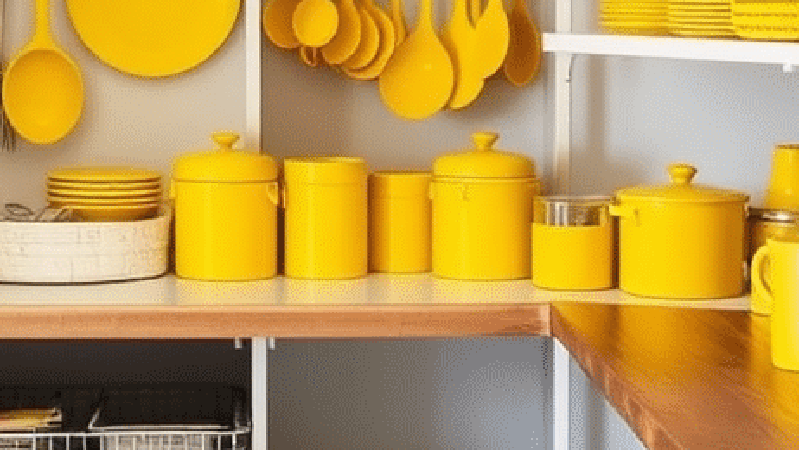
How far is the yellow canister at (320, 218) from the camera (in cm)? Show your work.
Endpoints: (325, 158), (325, 280)
True span ≈ 18.8 cm
Span in pixels = 280 - 158 = 122 px
Focal length ≈ 2530 px
Distance = focal length * true span / span in pixels = 2530 * 18.8 / 122 = 389.9 cm
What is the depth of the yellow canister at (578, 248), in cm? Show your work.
Endpoints: (572, 196), (572, 290)
True span ≈ 14.3 cm
Span in pixels = 290 - 196 = 94 px
Distance = focal length * true span / span in pixels = 2530 * 14.3 / 94 = 384.9 cm
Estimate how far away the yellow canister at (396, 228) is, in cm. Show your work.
Endpoints: (400, 170), (399, 274)
True span ≈ 16.5 cm
Span in pixels = sqrt((400 - 399)^2 + (274 - 170)^2) = 104 px
Distance = focal length * true span / span in pixels = 2530 * 16.5 / 104 = 401.4 cm
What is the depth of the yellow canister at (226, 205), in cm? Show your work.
Endpoints: (224, 130), (224, 280)
True span ≈ 23.2 cm
Span in pixels = 280 - 130 = 150 px
Distance = focal length * true span / span in pixels = 2530 * 23.2 / 150 = 391.3 cm
